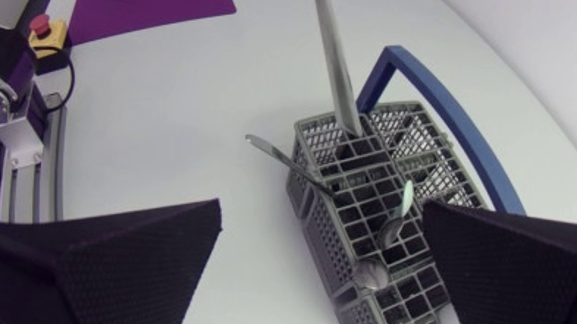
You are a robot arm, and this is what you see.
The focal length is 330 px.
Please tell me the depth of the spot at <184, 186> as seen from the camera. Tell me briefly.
0.390 m.
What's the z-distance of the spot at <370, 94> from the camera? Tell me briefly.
About 0.293 m.
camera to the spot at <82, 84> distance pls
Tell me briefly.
0.457 m, roughly.
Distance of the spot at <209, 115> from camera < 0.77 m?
yes
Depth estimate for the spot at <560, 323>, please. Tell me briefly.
Close to 0.038 m.
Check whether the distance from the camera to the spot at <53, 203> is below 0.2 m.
no
